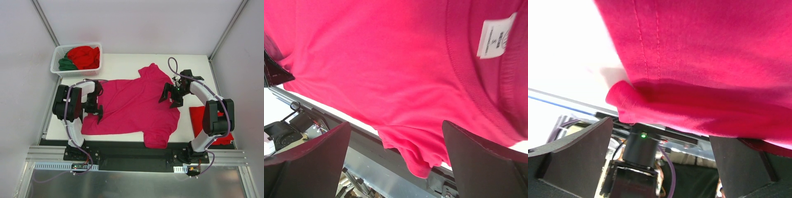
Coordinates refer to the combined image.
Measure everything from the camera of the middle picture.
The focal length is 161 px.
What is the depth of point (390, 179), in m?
0.563
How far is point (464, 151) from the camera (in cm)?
10.3
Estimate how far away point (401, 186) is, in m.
0.541
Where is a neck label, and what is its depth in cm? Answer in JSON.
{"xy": [495, 37], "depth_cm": 12.9}
